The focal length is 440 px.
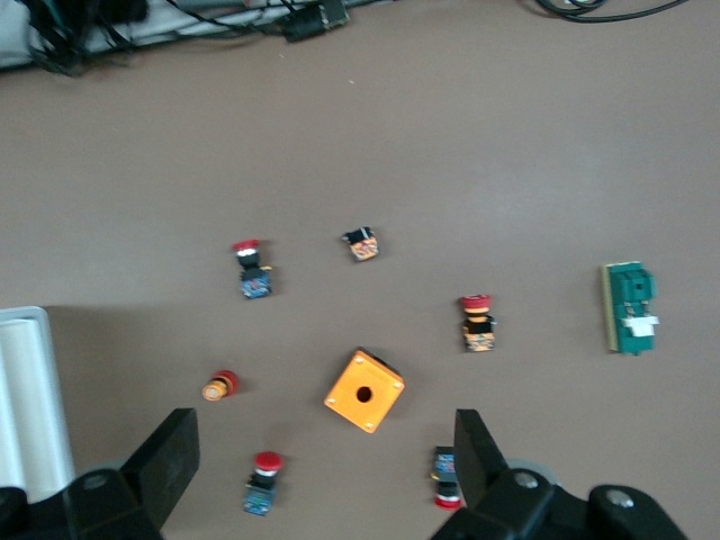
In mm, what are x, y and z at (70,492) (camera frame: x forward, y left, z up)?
(102, 69, -51)

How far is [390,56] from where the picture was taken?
60.9cm

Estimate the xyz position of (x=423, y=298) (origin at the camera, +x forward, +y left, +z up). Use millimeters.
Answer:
(617, -85, -33)

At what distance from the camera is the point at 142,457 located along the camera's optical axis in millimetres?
118

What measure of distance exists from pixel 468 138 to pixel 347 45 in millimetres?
215

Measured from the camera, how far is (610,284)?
1.945 ft

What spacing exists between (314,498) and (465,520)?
24.30 inches

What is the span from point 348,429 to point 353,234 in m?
0.279

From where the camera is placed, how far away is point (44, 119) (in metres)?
0.625

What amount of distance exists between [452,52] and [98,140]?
20.50 inches

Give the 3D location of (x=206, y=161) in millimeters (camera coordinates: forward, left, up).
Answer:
(621, 224, 163)

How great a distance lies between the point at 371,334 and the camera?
2.035 feet

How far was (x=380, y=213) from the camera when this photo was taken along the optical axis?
24.24 inches

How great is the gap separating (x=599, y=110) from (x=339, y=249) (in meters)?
0.411

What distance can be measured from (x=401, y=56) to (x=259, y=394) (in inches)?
20.45

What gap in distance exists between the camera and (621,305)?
57.8 cm

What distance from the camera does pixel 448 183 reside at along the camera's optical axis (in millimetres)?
612

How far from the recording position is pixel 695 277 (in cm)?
60.6
